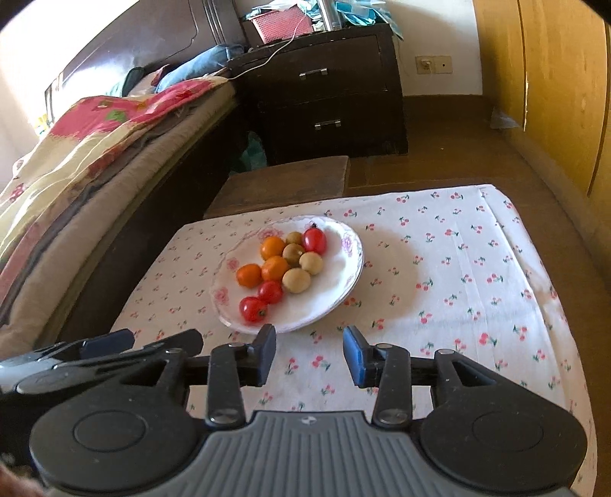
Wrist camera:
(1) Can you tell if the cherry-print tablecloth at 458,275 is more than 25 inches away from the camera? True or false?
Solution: false
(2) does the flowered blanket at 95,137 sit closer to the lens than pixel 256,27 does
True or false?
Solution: true
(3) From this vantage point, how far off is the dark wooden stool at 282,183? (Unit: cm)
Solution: 53.1 centimeters
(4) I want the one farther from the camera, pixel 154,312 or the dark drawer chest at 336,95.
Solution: the dark drawer chest at 336,95
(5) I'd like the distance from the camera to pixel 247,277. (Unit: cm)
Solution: 33.9 centimeters
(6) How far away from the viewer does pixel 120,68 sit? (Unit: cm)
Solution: 96.6 centimeters
